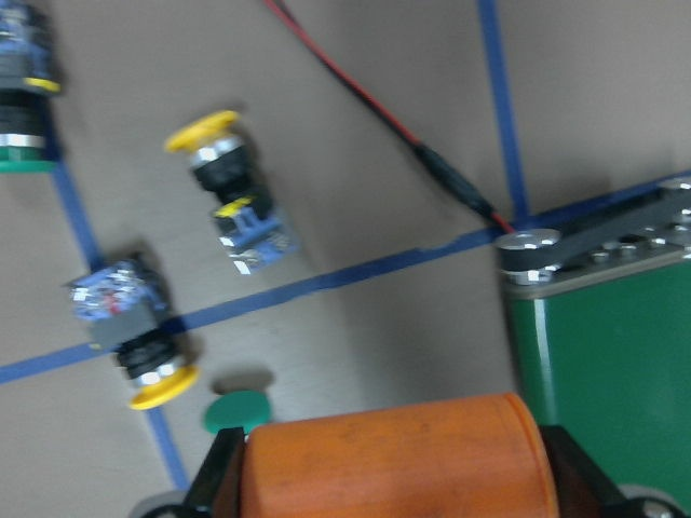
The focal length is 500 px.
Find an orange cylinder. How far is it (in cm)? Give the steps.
Pixel: (459, 458)
Edges: (245, 455), (545, 455)
Apparent span = 545 - 245 = 300 px
Physical span ≈ 8.2 cm
Depth = focal length · physical span / apparent span = 500 · 8.2 / 300 = 13.7 cm
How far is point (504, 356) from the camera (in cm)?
31.6
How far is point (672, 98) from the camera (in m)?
0.292
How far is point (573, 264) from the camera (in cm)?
24.5
